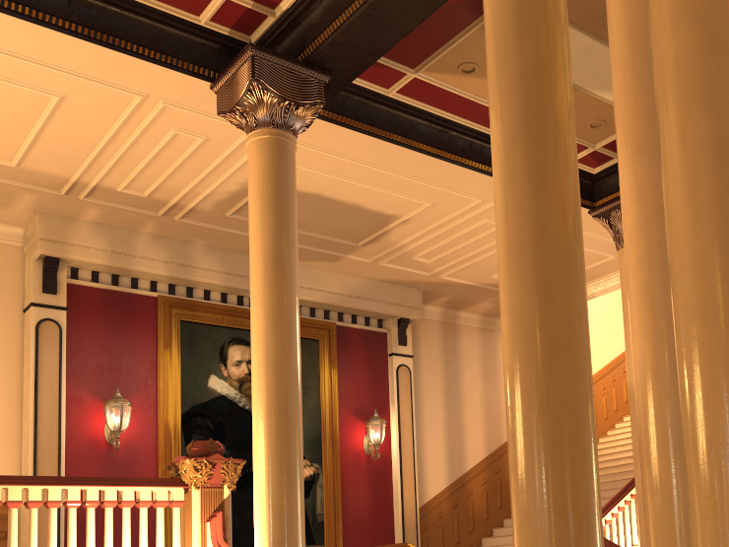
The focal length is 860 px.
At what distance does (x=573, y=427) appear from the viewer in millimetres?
3090

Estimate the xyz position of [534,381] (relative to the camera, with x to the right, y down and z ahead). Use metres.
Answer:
(0.63, 0.40, 3.17)

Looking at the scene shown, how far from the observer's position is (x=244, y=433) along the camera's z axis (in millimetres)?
11248

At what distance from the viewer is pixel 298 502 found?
591cm

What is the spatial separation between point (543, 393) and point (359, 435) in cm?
930

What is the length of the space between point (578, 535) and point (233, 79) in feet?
16.0

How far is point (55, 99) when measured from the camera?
322 inches

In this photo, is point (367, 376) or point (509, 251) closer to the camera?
point (509, 251)

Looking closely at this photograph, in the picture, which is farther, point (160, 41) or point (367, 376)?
point (367, 376)

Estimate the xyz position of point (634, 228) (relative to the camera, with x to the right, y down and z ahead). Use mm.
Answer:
(1232, -218, 3948)

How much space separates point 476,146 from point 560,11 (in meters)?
4.85

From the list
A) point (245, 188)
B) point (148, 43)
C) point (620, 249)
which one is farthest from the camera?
point (245, 188)

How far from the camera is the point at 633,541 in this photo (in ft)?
31.8

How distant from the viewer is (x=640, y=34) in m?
4.18

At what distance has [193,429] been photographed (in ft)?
35.7

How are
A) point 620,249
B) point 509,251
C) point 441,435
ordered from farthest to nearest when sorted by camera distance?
point 441,435, point 620,249, point 509,251

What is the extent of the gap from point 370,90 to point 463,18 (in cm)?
118

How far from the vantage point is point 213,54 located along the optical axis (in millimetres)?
7166

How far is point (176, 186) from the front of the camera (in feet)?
32.2

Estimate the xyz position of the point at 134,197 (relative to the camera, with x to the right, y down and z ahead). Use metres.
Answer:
(-2.46, -0.75, 10.06)

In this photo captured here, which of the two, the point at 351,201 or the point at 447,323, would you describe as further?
the point at 447,323

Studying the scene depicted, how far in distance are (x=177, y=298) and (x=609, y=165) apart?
18.2 feet

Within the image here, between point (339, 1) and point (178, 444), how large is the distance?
6115 mm
